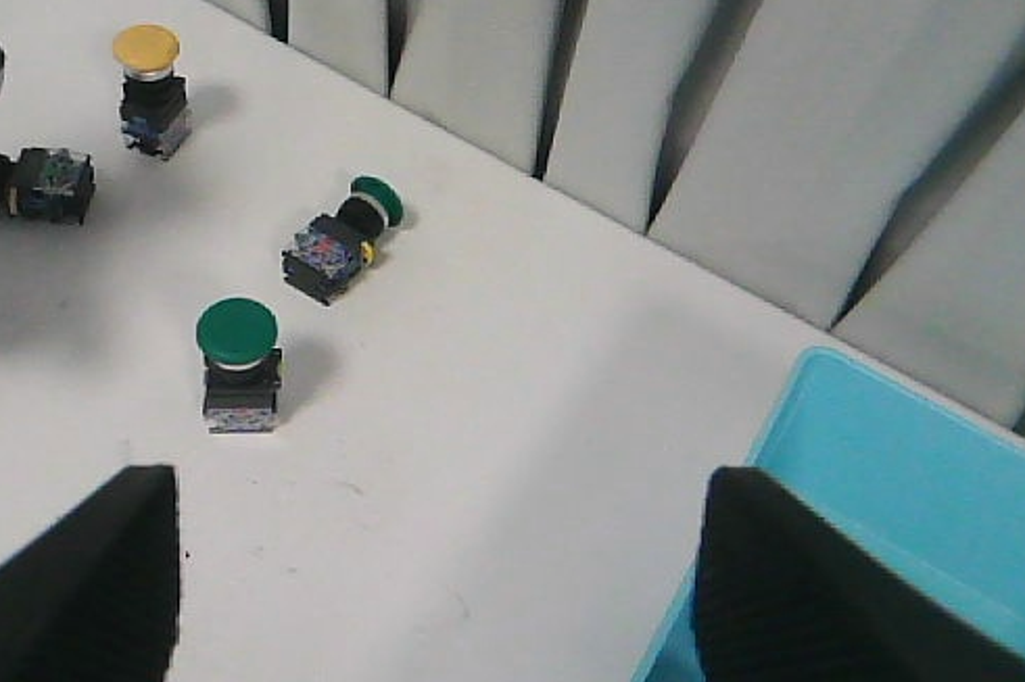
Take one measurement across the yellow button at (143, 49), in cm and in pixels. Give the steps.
Actual span ≈ 3.6 cm
Edges: (113, 49), (178, 49)
Span in pixels = 178 − 113 = 65 px
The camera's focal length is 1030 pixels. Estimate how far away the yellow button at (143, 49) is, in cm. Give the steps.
Depth = focal length × actual span / span in pixels = 1030 × 3.6 / 65 = 57.0 cm
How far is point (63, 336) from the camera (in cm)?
56.4
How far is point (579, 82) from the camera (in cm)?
58.6
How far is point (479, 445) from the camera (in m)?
0.55
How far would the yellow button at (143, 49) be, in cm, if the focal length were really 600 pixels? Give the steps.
Depth = focal length × actual span / span in pixels = 600 × 3.6 / 65 = 33.2 cm
